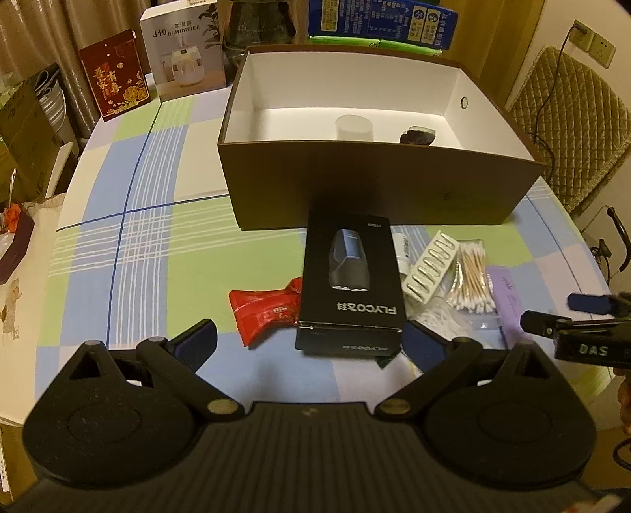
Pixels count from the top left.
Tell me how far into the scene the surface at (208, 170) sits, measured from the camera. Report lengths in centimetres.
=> roughly 36.5 centimetres
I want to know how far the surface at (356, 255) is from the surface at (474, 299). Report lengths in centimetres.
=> roughly 13.8 centimetres
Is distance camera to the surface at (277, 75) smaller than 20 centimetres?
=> no
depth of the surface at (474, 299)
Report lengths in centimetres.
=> roughly 26.2 centimetres
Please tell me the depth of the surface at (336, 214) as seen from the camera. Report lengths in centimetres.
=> roughly 27.4 centimetres
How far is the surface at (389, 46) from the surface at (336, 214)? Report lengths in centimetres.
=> roughly 40.3 centimetres
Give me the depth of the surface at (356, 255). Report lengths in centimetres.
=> roughly 24.0 centimetres
